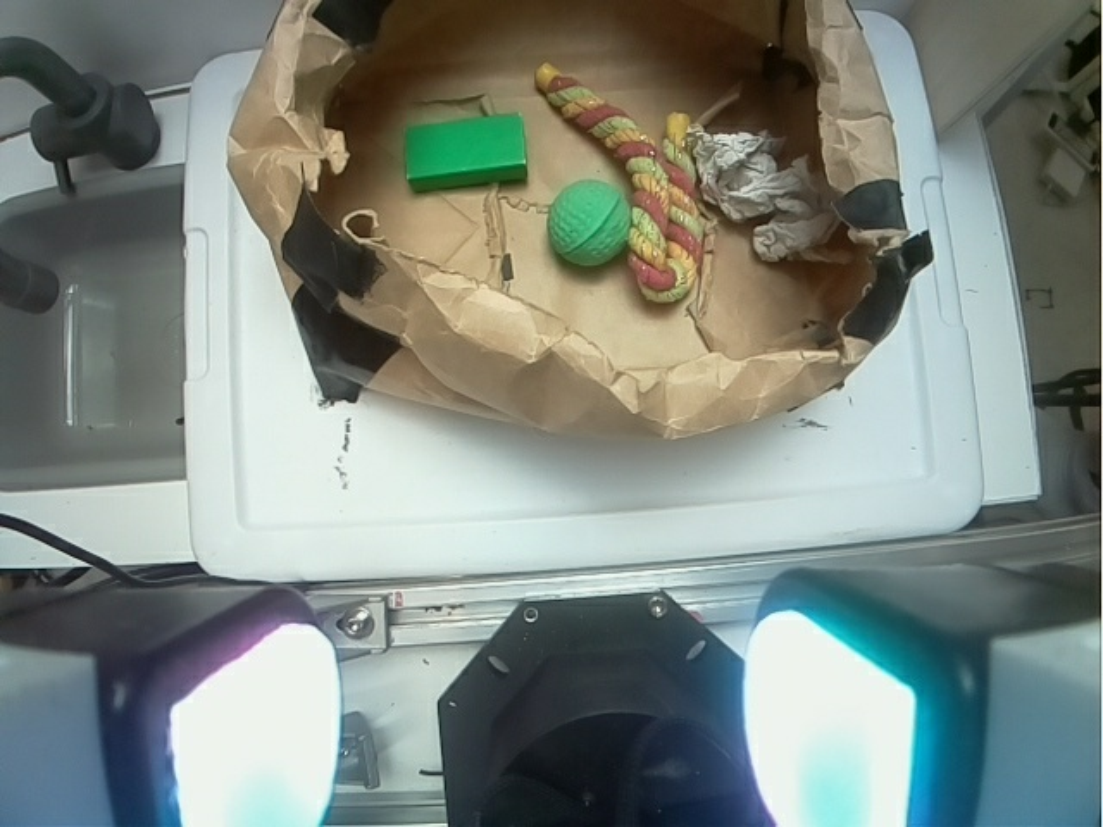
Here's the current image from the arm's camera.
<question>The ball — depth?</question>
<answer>About 26.4 centimetres</answer>
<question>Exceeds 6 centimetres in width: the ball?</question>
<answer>No</answer>
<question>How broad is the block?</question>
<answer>About 3.5 centimetres</answer>
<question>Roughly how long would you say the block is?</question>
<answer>About 6.3 centimetres</answer>
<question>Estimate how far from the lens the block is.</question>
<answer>About 28.8 centimetres</answer>
